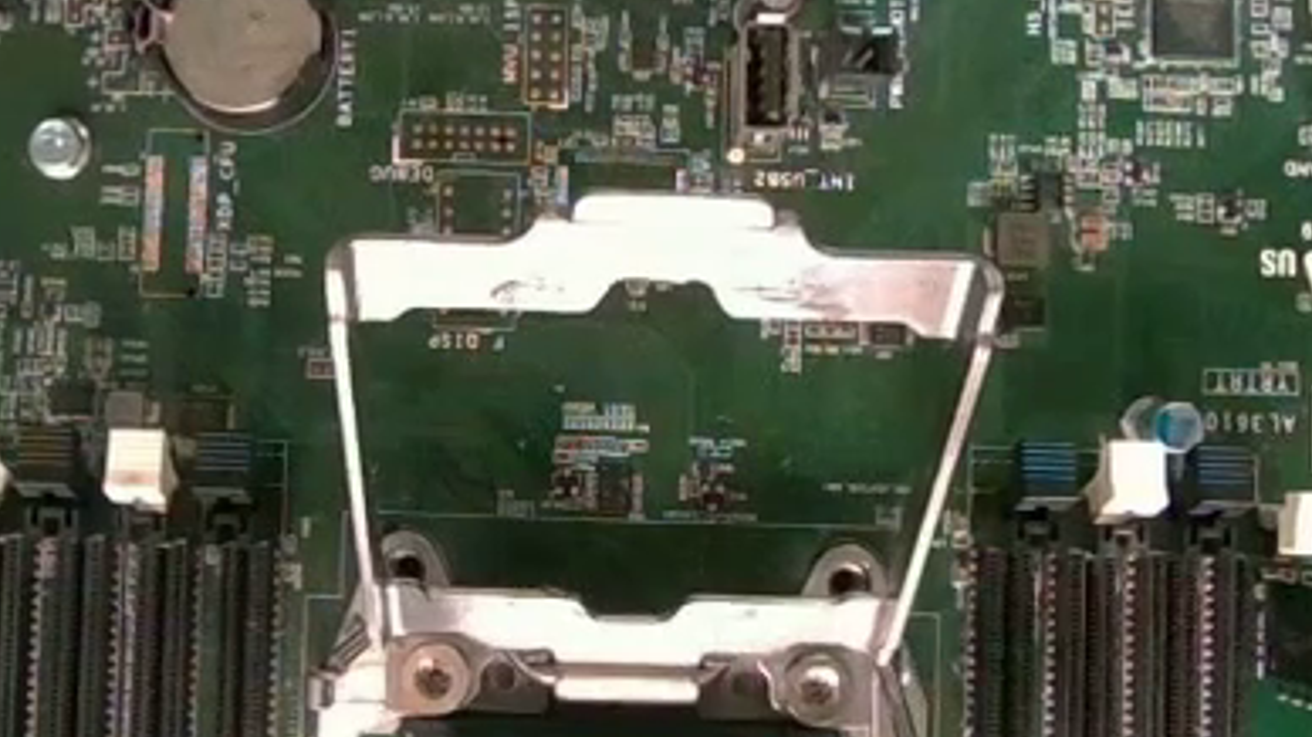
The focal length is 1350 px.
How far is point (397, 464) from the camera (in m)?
0.170
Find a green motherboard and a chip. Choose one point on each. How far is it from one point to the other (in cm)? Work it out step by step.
Green motherboard: at (1279, 160), depth ≈ 17.3 cm
Chip: at (1195, 5), depth ≈ 17.4 cm
Gap across the image ≈ 2.3 cm
Depth gap = 17.4 - 17.3 = 0.1 cm
Straight-line distance = sqrt(gap across the image^2 + depth gap^2) = sqrt(2.3^2 + 0.1^2) = 2.3 cm
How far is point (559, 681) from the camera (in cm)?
16.2
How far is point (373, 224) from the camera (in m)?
0.172
